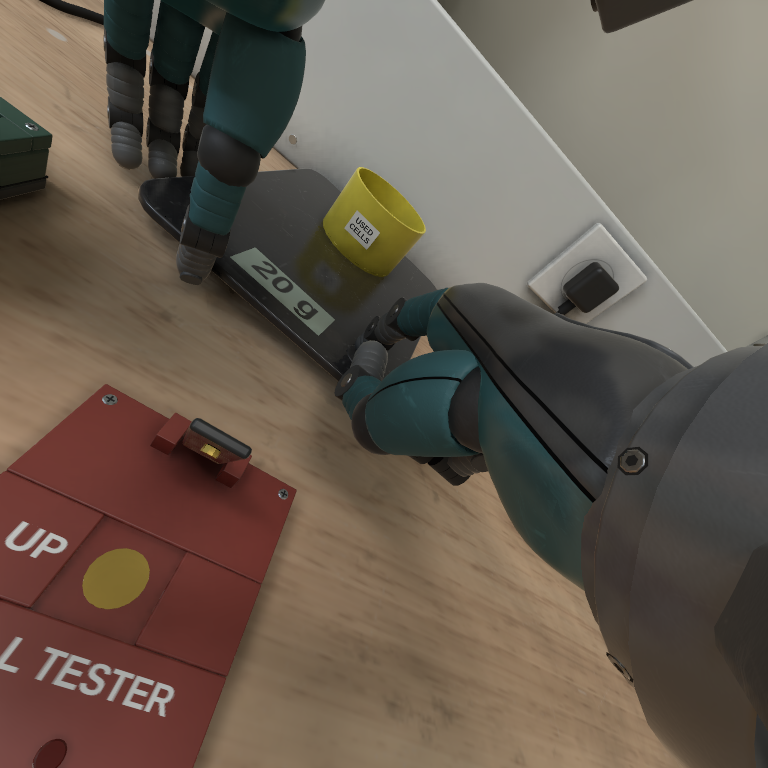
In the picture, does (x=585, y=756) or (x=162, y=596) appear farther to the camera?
(x=585, y=756)

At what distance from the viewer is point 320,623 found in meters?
0.135

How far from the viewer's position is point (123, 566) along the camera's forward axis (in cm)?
9.6

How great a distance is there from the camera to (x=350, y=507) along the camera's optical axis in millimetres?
173

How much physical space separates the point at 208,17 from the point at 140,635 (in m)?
0.212

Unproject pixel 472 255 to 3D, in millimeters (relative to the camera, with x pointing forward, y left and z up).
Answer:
(395, -94, 136)

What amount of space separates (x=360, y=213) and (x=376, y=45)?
160 millimetres

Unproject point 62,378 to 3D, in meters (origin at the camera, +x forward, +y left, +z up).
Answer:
(0.127, 0.109, 0.002)

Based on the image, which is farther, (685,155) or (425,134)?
(685,155)

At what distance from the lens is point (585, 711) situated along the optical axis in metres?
0.195

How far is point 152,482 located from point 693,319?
51.2cm

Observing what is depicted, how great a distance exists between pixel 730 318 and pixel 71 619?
0.747 metres

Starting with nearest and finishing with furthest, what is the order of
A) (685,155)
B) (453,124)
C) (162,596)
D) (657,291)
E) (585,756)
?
(162,596)
(585,756)
(453,124)
(657,291)
(685,155)

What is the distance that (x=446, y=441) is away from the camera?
94mm

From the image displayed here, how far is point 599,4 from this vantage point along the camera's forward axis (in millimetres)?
92

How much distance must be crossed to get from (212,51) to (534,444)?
22.5 centimetres

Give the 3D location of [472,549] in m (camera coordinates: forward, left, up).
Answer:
(0.211, -0.050, -0.094)

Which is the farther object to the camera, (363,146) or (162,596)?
(363,146)

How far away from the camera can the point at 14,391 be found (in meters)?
0.116

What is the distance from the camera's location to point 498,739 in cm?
15.4

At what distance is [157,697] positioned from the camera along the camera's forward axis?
85 millimetres

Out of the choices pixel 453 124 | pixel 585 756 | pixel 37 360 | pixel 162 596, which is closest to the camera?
pixel 162 596

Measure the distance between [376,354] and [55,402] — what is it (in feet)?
0.381
